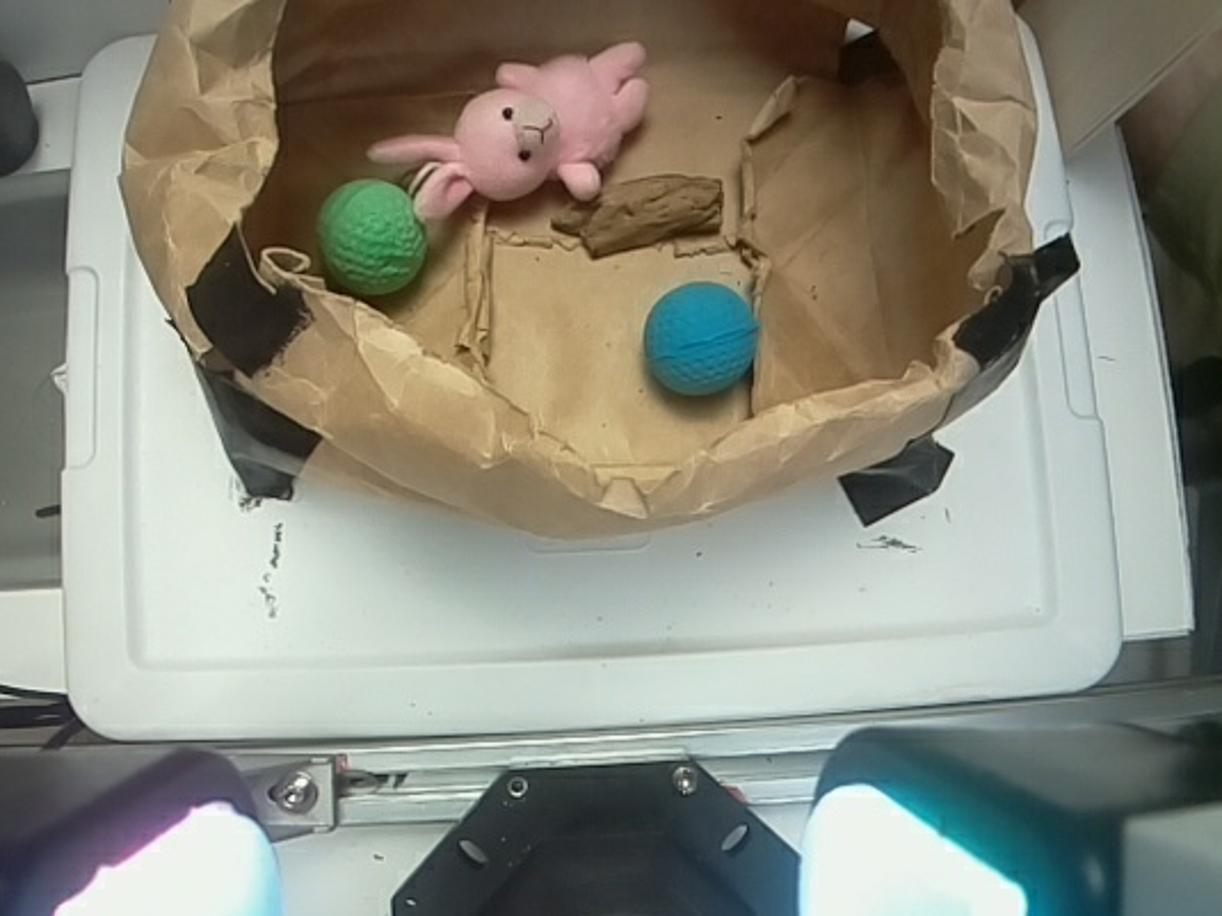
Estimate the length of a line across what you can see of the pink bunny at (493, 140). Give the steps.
Real size ≈ 10.3 cm
Edge pixels: (376, 161), (642, 114)
Size in the image = sqrt((642 - 376)^2 + (161 - 114)^2) = 270 px
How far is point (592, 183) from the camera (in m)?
0.276
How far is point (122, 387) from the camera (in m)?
0.298
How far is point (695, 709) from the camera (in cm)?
28.1
